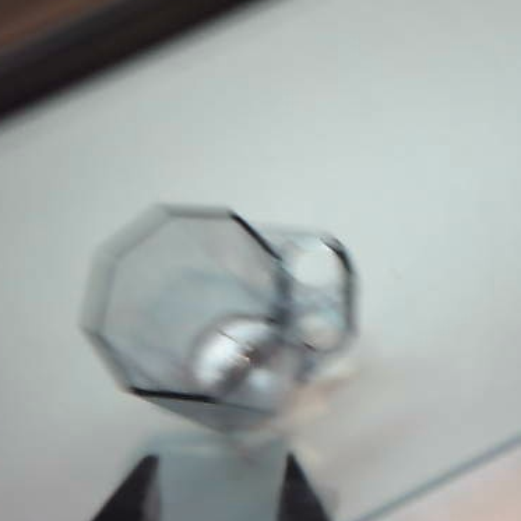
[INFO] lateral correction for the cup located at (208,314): left
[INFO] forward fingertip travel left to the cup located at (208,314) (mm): 221
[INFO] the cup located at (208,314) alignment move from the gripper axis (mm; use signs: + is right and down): -34, 137
